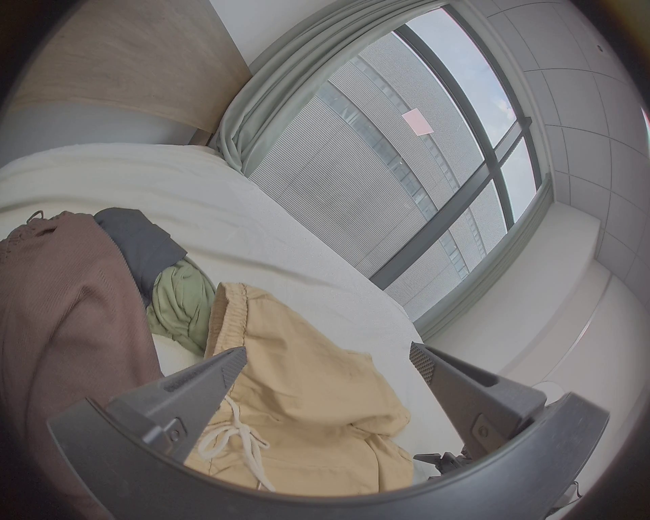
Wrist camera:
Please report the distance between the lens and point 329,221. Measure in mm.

1242

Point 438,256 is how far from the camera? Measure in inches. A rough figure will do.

55

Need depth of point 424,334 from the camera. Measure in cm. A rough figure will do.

168

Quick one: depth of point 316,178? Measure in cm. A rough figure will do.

108

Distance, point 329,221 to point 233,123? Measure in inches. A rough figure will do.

34

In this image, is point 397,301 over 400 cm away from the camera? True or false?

false

